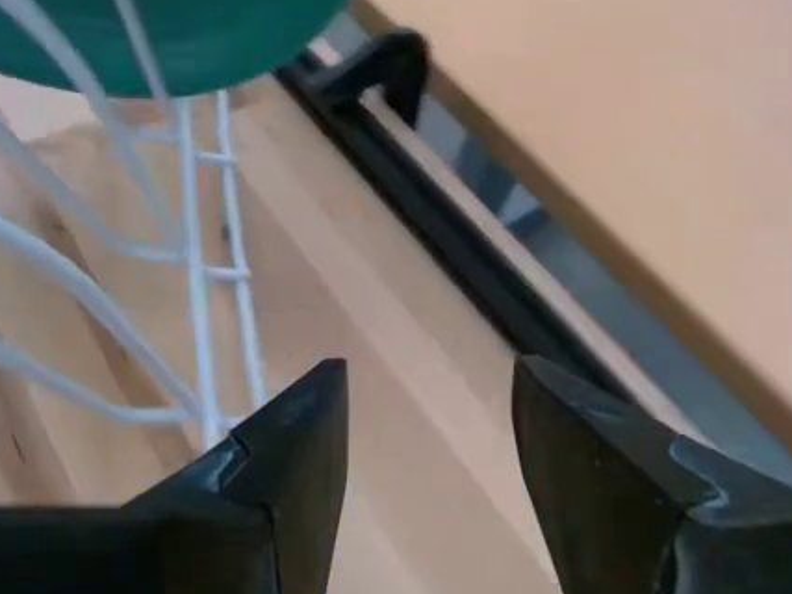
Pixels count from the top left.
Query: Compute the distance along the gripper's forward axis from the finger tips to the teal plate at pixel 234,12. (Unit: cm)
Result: I'd say 14.2 centimeters.
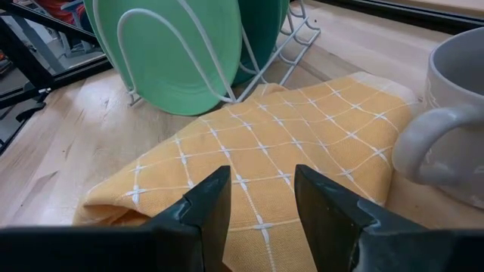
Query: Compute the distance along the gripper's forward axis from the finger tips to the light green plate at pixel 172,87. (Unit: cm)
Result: I'd say 27.4 centimeters.
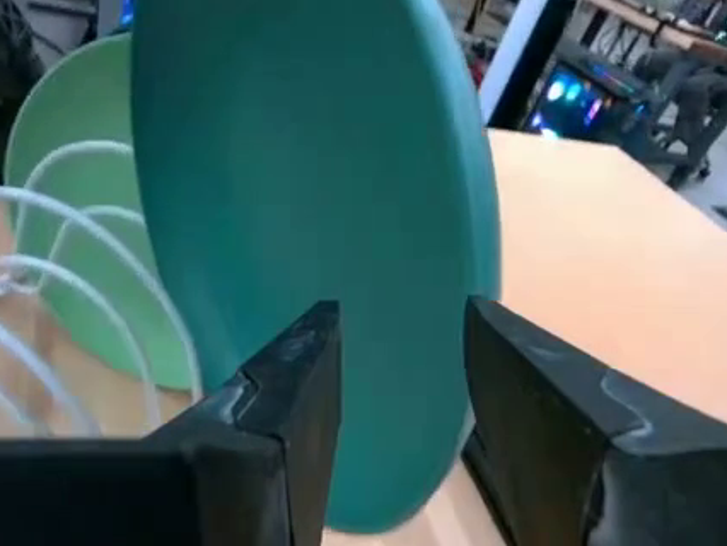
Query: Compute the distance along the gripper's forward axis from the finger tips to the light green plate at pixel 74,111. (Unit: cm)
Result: I'd say 29.6 centimeters.
